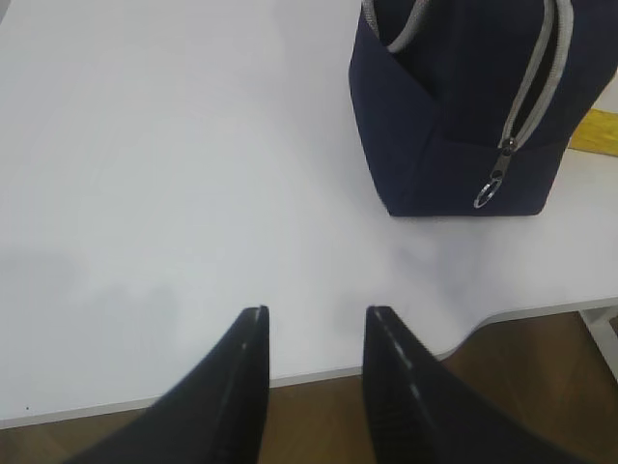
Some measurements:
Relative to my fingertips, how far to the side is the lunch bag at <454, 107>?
Right by 9.1 centimeters
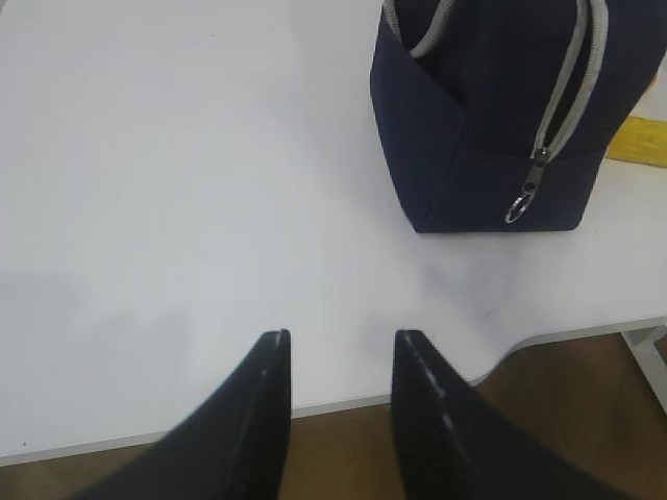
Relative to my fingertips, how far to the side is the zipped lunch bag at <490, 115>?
Right by 9.1 centimeters
